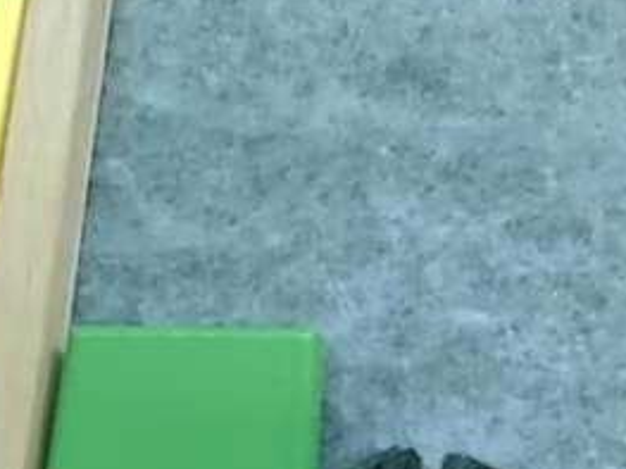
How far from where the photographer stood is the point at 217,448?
0.148m

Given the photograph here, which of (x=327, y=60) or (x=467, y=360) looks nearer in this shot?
(x=467, y=360)

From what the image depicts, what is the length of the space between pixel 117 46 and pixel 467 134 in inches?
2.30

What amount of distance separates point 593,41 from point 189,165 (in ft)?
0.220

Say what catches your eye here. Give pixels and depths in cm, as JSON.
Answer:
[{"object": "green square", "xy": [179, 451], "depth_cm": 14.8}]

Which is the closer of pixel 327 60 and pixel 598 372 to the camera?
pixel 598 372

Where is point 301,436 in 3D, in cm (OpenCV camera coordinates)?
(-0.2, 2.7, 14.6)

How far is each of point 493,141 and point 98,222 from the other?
0.202ft

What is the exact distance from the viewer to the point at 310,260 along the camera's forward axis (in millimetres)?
164

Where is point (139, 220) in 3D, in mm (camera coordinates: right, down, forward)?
(-26, -2, 171)

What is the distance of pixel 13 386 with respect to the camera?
0.156 metres

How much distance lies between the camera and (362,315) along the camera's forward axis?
0.524ft

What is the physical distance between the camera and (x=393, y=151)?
0.168 meters

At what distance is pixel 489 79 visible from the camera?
0.170m

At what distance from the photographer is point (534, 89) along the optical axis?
0.168 meters

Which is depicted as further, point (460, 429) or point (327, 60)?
point (327, 60)

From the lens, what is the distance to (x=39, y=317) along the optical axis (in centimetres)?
15.9
